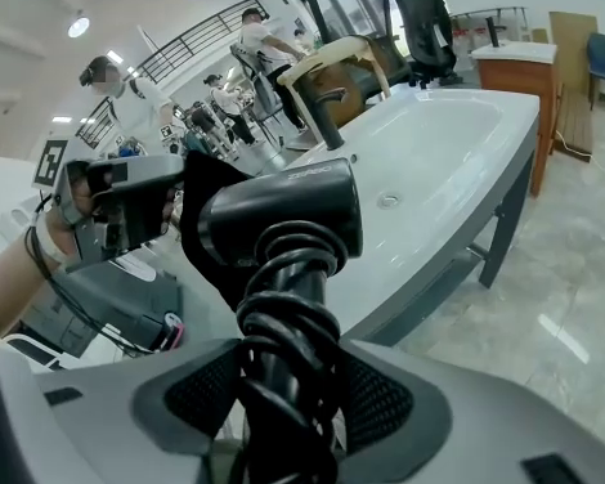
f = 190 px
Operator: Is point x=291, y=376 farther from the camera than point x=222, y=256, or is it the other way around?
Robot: Point x=222, y=256, I'd say.
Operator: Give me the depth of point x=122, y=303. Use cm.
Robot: The depth is 77.9 centimeters.
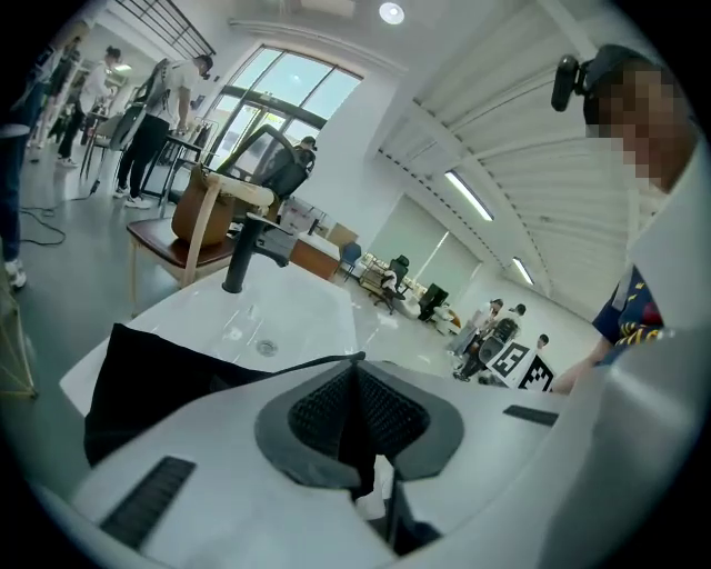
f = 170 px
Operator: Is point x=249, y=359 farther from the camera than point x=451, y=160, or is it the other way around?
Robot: Point x=451, y=160, I'd say.
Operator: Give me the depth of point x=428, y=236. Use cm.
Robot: The depth is 425.2 centimeters.
